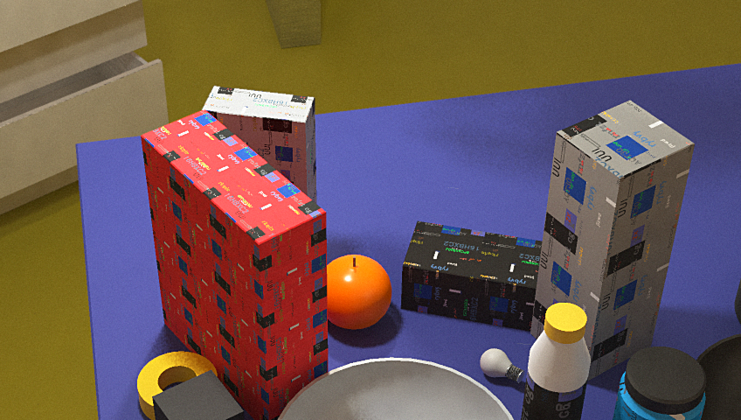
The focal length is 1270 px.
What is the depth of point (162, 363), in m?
1.05
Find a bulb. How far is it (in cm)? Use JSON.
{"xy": [500, 366], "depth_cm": 105.3}
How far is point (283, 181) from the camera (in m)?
0.94
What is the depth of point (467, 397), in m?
1.00
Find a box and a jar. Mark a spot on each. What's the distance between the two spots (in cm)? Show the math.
Box: at (471, 276), depth ≈ 108.8 cm
Jar: at (661, 387), depth ≈ 91.2 cm
Difference in the image plane ≈ 14.1 cm
Depth difference = 108.8 - 91.2 = 17.6 cm
Straight-line distance = √(difference in the image plane² + depth difference²) = √(14.1² + 17.6²) = 22.6 cm
